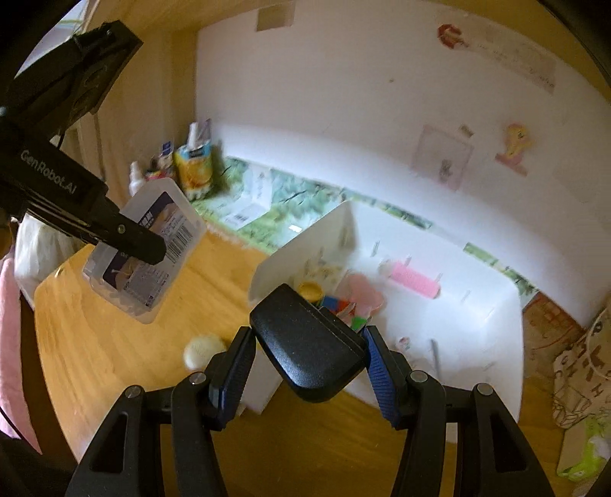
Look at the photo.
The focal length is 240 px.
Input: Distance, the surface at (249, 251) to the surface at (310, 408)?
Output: ~26 centimetres
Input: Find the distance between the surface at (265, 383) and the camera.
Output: ~20 centimetres
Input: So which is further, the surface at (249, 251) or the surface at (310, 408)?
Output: the surface at (249, 251)
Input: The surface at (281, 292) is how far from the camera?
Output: ~12 centimetres
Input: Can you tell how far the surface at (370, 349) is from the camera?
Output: ~10 centimetres
